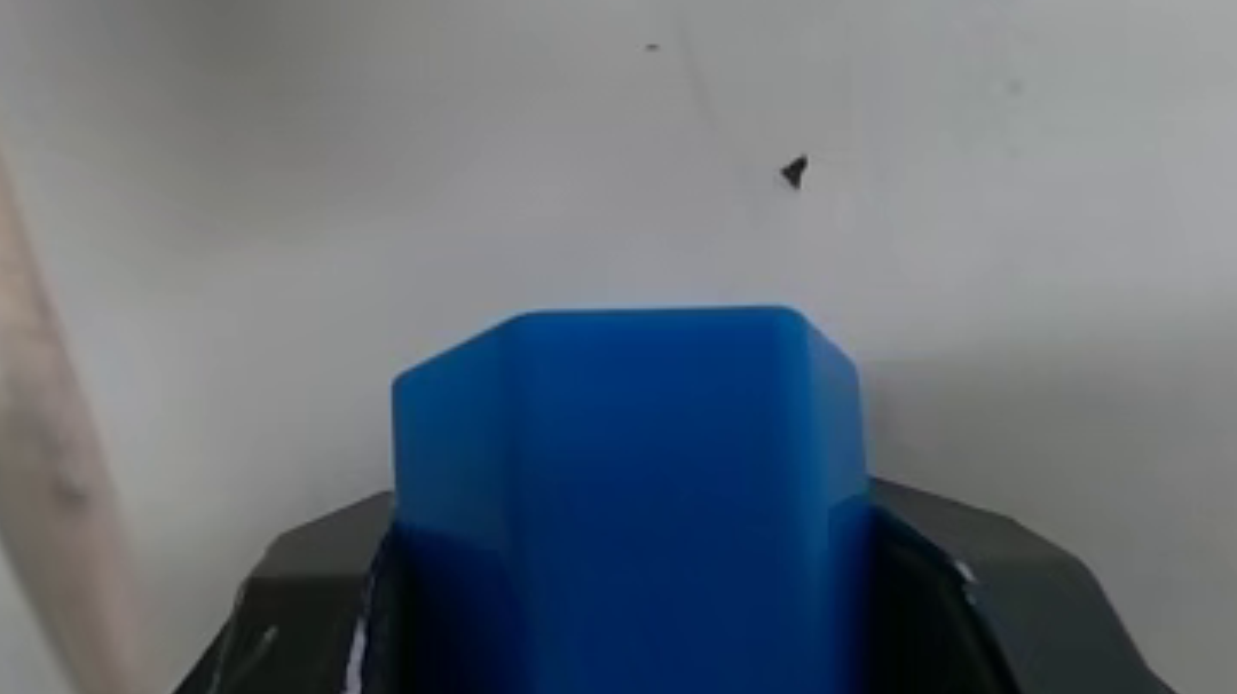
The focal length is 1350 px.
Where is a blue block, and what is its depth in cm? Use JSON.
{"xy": [633, 561], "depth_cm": 7.6}
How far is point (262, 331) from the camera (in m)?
0.105
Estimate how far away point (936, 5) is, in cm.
10.5
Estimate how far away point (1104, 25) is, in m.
0.104
